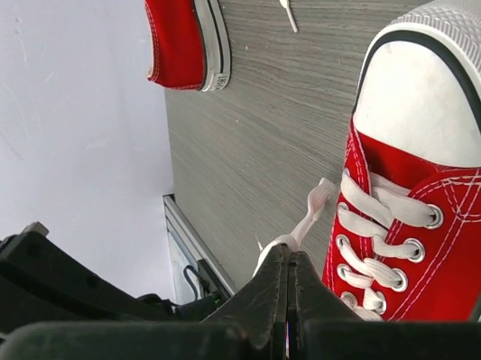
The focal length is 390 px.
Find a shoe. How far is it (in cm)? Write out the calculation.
Location: (189, 37)
Opposite edges: (152, 41), (228, 41)
Apparent size = 228 - 152 = 76 px
True size ≈ 6.5 cm
Distance = focal length · true size / apparent size = 390 · 6.5 / 76 = 33.4 cm
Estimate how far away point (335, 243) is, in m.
0.193
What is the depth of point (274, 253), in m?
0.129
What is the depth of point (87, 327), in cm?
3.4
